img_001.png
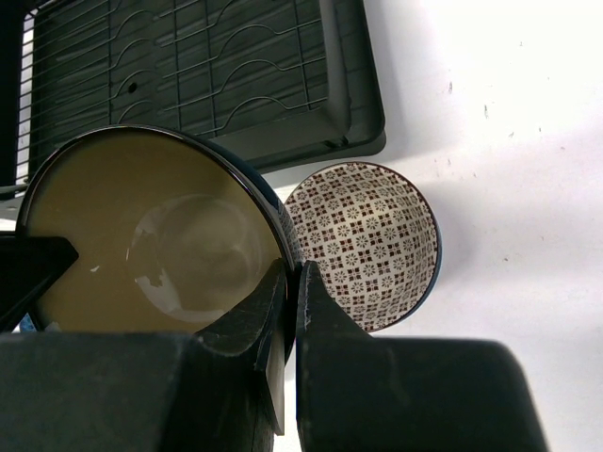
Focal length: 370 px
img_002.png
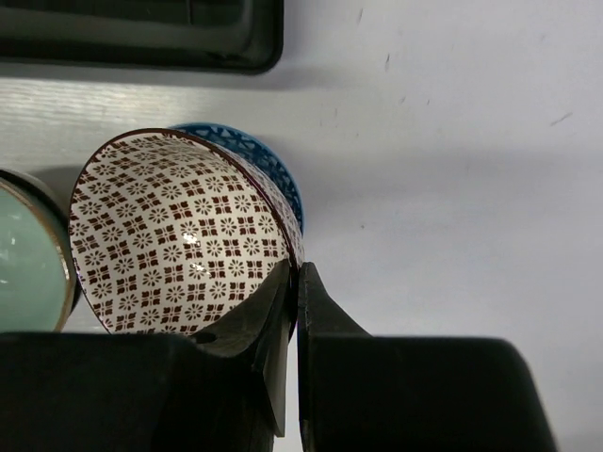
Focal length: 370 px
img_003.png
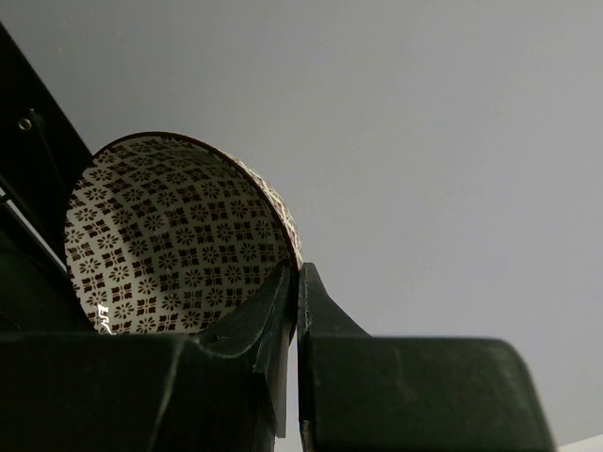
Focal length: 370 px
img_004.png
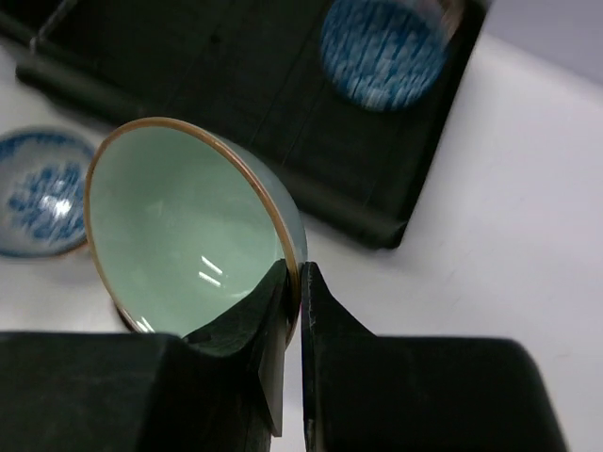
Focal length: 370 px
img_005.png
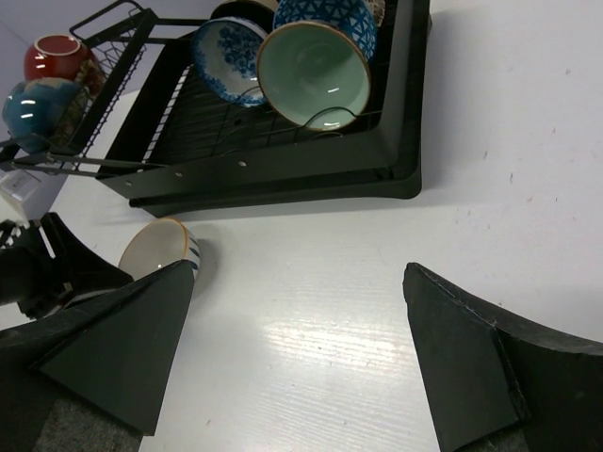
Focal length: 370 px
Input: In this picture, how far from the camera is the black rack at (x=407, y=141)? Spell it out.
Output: Three hundred fifty-eight millimetres.
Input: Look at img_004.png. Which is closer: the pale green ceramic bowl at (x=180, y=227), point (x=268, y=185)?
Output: Point (x=268, y=185).
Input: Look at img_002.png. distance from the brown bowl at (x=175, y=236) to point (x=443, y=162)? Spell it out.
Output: Two hundred three millimetres.
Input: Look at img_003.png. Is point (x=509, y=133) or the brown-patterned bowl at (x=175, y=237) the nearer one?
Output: The brown-patterned bowl at (x=175, y=237).
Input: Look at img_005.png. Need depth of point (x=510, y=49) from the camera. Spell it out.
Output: Four hundred eighteen millimetres.
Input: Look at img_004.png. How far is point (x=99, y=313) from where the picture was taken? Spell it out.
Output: Three hundred sixty millimetres.
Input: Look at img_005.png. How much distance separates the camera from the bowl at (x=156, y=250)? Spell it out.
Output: Four hundred ninety-two millimetres.
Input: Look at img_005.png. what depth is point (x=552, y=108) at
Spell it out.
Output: Three hundred sixty-one millimetres.
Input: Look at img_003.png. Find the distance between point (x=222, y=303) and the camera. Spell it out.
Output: One hundred eighty-seven millimetres.
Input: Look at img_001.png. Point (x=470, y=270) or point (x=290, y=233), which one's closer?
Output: Point (x=290, y=233).
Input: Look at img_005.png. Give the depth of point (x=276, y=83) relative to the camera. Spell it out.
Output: Three hundred ninety-eight millimetres.
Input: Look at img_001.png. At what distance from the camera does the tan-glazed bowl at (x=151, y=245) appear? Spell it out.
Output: One hundred eighty-eight millimetres.
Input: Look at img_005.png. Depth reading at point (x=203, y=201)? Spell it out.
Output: Four hundred ninety-one millimetres.
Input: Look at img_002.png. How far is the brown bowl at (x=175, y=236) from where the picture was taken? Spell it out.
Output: One hundred ninety-one millimetres.
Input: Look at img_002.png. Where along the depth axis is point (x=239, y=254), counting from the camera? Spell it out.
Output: One hundred ninety millimetres.
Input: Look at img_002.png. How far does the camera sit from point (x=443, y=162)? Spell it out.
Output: Two hundred eighty-three millimetres.
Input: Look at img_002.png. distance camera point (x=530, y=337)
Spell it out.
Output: Three hundred thirty-three millimetres.
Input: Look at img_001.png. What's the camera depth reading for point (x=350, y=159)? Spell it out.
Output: Three hundred thirty-eight millimetres.
